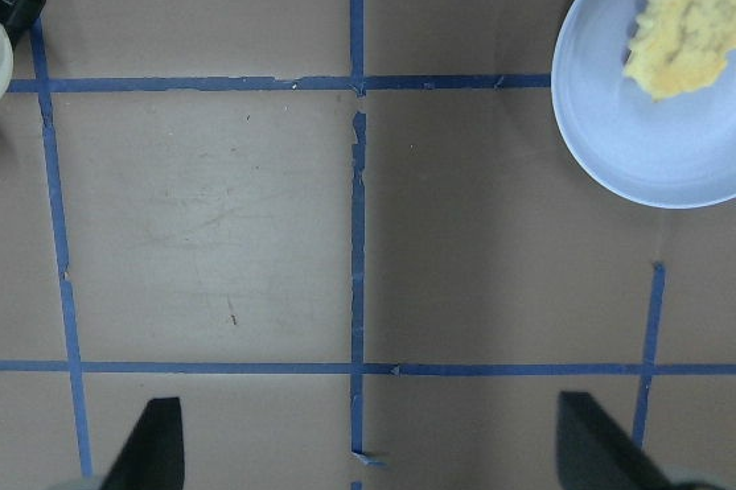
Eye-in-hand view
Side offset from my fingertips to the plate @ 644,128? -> Right 23.4 cm
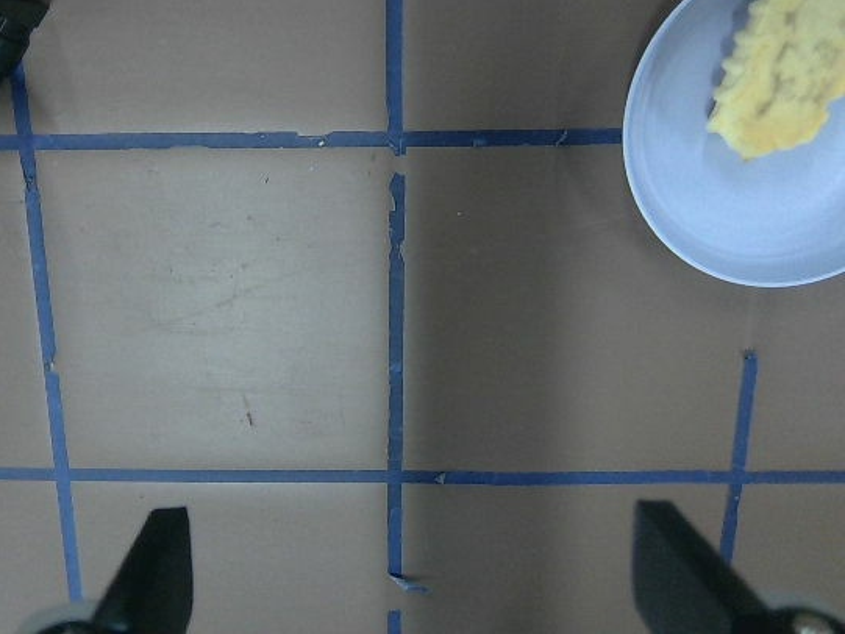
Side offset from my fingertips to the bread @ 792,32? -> Right 24.5 cm
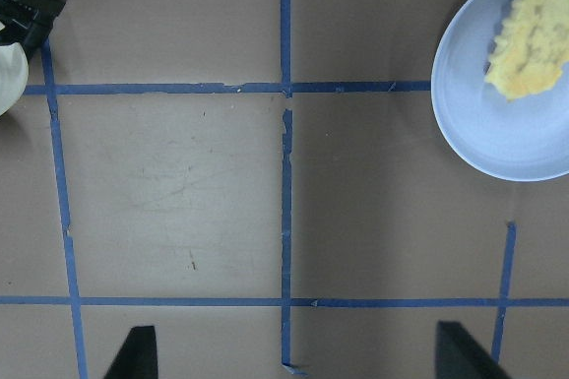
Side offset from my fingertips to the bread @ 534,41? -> Right 24.5 cm
